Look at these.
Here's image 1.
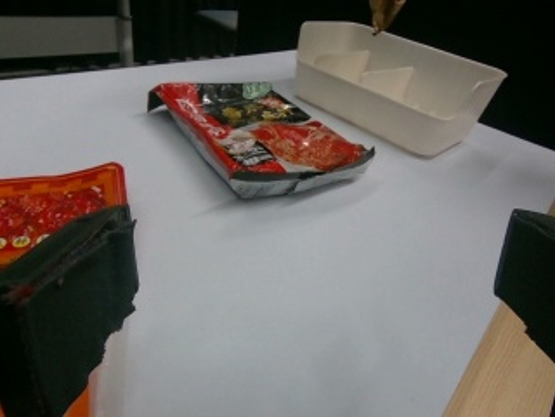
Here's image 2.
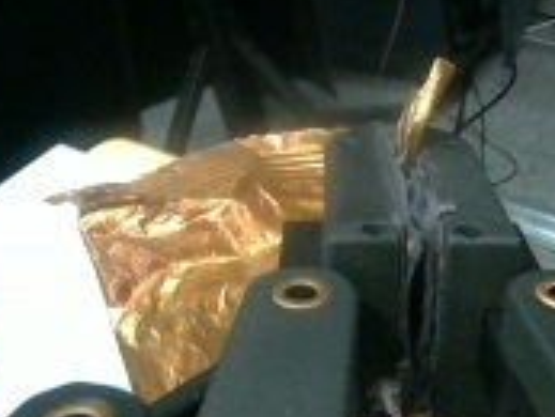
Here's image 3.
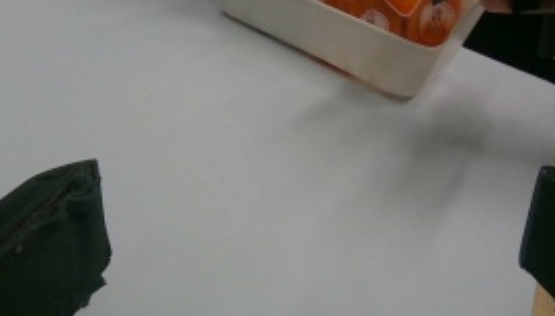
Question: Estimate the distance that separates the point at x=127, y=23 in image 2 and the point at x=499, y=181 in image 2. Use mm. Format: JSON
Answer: {"estimate_mm": 905}

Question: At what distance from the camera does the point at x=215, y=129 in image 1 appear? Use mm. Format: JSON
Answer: {"estimate_mm": 350}

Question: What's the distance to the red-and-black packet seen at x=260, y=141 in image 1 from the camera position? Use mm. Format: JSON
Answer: {"estimate_mm": 308}

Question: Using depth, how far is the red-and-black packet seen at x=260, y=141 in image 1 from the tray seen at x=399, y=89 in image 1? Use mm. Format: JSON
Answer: {"estimate_mm": 296}

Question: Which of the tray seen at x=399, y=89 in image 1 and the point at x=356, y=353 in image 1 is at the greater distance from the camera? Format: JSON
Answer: {"estimate": "tray seen at x=399, y=89 in image 1"}

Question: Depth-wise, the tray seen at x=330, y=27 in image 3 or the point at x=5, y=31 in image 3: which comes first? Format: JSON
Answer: {"estimate": "point at x=5, y=31 in image 3"}

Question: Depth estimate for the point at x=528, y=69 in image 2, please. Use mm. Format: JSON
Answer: {"estimate_mm": 1812}

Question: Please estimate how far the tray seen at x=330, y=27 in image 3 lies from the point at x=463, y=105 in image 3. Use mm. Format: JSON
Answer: {"estimate_mm": 144}

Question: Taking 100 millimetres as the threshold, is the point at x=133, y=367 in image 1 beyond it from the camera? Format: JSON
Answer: {"estimate": true}

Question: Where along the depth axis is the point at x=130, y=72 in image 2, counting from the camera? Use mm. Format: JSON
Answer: {"estimate_mm": 1634}

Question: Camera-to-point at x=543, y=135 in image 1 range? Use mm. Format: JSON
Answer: {"estimate_mm": 654}

